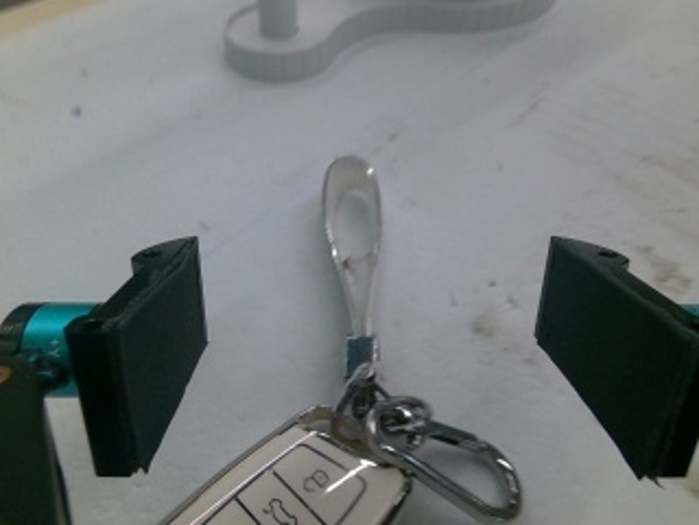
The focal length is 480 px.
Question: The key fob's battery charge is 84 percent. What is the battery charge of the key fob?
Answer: The key fob's battery charge is 84 percent.

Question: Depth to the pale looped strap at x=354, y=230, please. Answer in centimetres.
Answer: 18.2 cm

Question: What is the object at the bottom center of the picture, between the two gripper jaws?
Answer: It is a car key fob with a strap and a metal clip attached.

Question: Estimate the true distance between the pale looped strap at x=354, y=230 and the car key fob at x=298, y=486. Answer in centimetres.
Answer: 9.7 cm

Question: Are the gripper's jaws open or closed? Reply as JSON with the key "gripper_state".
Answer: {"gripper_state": "open"}

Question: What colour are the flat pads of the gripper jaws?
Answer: The gripper pads are black.

